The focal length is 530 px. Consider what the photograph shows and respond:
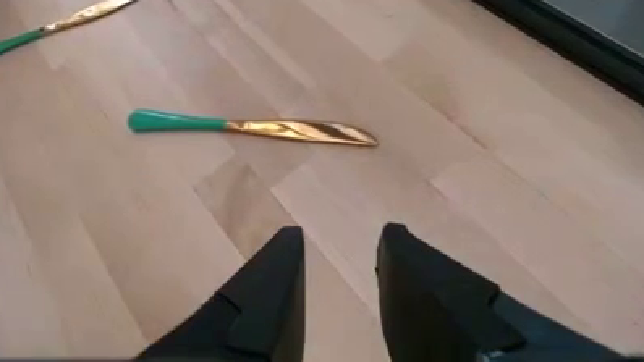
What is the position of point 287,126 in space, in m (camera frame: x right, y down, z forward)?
(-0.029, -0.045, 0.435)

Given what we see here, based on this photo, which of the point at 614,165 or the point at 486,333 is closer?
the point at 486,333

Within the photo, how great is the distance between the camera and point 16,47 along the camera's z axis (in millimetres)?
567

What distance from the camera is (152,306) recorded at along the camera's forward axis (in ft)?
1.273

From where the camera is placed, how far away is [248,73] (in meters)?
0.474

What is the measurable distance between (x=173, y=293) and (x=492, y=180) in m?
0.245

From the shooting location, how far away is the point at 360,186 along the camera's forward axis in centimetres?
39.7

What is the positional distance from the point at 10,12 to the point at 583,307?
2.167ft

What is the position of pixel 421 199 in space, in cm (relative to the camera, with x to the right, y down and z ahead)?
(7.0, 1.3, 38.2)

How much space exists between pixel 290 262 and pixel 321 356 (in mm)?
278

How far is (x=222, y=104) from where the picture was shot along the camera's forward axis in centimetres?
46.4

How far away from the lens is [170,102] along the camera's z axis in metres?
0.478

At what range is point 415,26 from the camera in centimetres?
45.7

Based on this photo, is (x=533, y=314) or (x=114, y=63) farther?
(x=114, y=63)

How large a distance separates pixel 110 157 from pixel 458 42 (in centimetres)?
31.8

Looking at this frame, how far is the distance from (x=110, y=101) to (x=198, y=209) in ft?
0.540

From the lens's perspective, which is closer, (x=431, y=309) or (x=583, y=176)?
(x=431, y=309)

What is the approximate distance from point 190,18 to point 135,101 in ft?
0.349

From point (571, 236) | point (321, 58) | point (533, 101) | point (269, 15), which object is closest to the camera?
point (571, 236)

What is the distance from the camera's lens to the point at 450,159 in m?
0.392

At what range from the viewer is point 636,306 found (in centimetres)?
32.0

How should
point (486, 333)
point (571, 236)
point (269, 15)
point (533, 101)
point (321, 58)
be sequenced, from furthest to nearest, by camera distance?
point (269, 15)
point (321, 58)
point (533, 101)
point (571, 236)
point (486, 333)

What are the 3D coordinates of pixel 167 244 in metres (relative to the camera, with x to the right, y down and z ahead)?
(-0.122, 0.050, 0.410)
